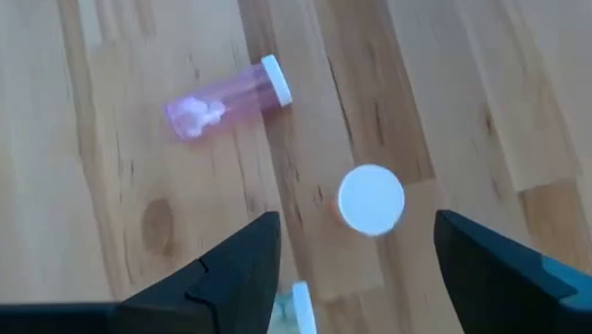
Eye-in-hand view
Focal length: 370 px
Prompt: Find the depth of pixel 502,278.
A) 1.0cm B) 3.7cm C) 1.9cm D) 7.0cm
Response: D

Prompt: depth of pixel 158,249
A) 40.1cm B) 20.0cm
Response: B

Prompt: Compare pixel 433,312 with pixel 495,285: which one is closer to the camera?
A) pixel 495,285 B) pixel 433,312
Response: A

